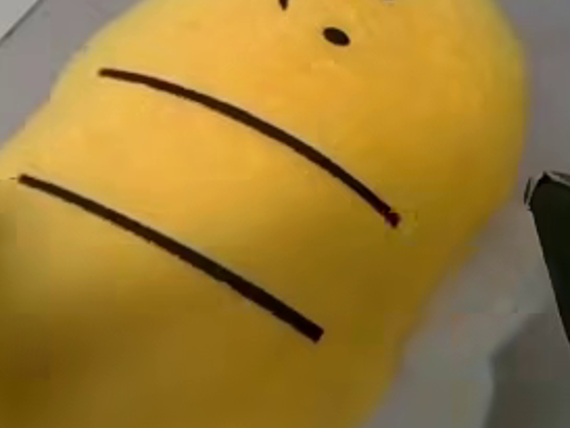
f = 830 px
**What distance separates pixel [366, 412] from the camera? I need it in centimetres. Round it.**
The depth is 11 centimetres.

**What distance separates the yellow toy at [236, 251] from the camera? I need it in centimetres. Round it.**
The depth is 9 centimetres.

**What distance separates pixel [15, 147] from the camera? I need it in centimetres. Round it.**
The depth is 11 centimetres.

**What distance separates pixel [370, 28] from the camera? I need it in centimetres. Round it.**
The depth is 11 centimetres.

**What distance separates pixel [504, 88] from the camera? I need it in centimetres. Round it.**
The depth is 12 centimetres.

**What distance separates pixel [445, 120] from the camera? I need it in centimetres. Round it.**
The depth is 11 centimetres.

